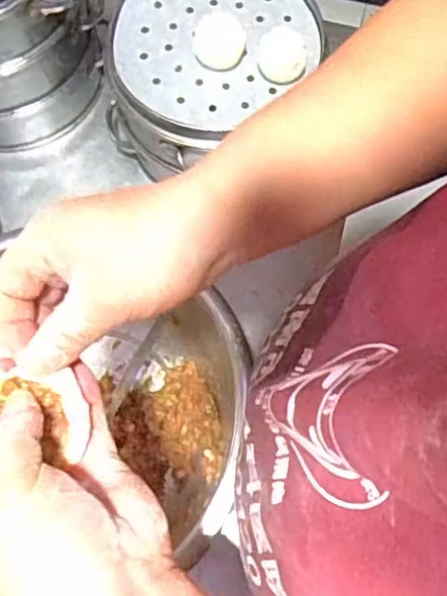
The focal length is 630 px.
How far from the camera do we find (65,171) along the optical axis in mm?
656

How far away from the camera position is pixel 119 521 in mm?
283

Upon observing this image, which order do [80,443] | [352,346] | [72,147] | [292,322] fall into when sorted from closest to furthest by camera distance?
[352,346] → [80,443] → [292,322] → [72,147]

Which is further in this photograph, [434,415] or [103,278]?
[103,278]

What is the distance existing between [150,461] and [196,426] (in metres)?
0.049

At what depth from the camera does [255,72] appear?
1.729 ft

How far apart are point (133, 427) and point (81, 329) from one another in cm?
27.3

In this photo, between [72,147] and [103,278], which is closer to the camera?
[103,278]

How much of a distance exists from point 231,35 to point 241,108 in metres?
0.071

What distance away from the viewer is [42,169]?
25.95 inches

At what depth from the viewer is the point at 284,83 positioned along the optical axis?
523 mm

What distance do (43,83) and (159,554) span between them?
492 millimetres

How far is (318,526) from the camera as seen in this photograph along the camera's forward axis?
0.866 ft

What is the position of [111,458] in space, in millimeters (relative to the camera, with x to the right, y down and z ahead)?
(-56, 80, 324)

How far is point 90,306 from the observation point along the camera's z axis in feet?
0.952

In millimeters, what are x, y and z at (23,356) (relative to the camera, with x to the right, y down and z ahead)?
(-95, 27, 310)

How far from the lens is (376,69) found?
30.6 cm

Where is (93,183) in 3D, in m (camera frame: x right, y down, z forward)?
(-0.132, -0.118, 0.652)

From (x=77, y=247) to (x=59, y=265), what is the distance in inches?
0.66

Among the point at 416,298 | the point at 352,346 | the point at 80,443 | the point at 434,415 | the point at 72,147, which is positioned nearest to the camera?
the point at 434,415

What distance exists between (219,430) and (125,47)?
33.3cm

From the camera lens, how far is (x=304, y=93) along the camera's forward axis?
0.308 metres

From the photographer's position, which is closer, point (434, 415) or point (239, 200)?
point (434, 415)
